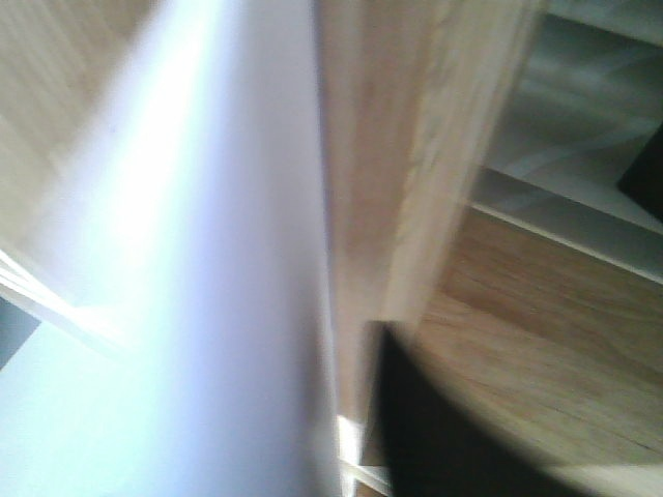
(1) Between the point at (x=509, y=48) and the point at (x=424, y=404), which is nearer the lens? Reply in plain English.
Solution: The closer one is the point at (x=424, y=404).
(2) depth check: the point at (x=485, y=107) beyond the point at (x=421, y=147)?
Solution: yes
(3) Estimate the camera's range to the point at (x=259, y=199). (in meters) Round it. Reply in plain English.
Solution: Looks like 0.08 metres.
